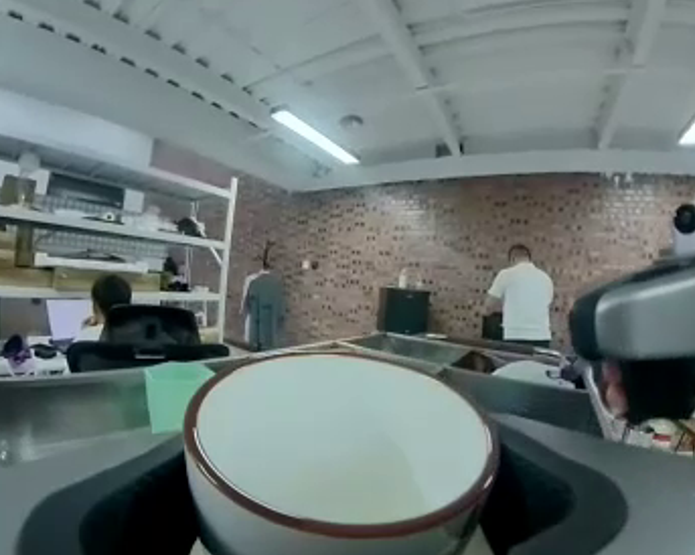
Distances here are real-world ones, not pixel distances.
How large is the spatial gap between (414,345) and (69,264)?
1.790 metres

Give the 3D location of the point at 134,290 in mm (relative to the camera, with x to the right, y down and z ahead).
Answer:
(-1330, 85, 1672)

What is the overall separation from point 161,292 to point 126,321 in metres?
1.142

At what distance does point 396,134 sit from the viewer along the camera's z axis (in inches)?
129.65

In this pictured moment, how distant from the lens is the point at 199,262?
14.076 feet

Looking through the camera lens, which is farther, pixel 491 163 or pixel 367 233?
pixel 367 233

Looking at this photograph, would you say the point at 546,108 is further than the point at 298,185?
No

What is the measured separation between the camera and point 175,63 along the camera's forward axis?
1.865 m

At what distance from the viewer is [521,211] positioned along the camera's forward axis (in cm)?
286.0

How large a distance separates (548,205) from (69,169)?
13.391ft

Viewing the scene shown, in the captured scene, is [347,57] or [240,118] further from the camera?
[240,118]

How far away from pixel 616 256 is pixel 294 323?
152.75 inches

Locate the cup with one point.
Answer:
[343,472]

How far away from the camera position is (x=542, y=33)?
1.504 m

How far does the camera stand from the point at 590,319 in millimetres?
92

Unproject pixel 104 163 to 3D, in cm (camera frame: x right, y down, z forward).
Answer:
(-153.7, -72.9, 155.0)

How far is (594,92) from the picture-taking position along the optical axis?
193.7 centimetres

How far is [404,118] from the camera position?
2905 mm
